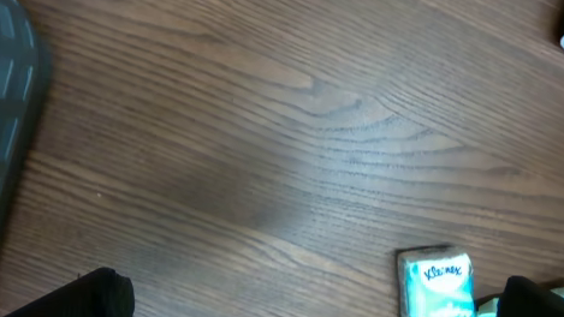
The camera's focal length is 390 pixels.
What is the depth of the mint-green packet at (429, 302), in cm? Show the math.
Physical size: about 5.2 cm
Endpoints: (401, 304), (473, 300)
Apparent size = sqrt((473 - 401)^2 + (304 - 300)^2) = 72 px
Distance from the camera = focal length * physical size / apparent size = 390 * 5.2 / 72 = 28.2 cm
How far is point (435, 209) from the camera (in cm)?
31.2
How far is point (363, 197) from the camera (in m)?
0.30
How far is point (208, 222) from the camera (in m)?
0.29
